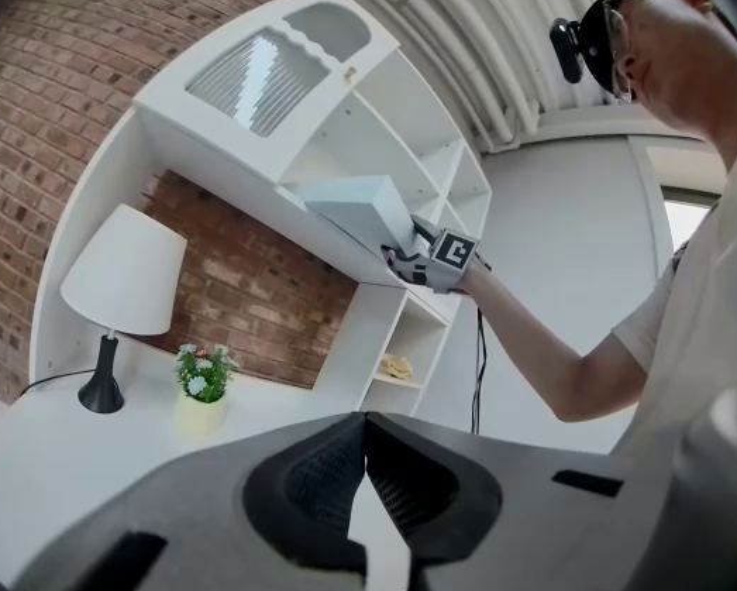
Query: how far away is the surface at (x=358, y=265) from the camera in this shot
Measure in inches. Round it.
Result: 22 in
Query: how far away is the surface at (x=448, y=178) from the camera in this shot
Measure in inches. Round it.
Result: 25 in
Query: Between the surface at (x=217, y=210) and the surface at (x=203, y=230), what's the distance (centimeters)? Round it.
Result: 7 cm
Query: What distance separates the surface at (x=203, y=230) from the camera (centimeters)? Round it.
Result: 50 cm
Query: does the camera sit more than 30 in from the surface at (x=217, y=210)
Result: no
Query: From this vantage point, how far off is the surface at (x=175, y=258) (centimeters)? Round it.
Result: 28 cm
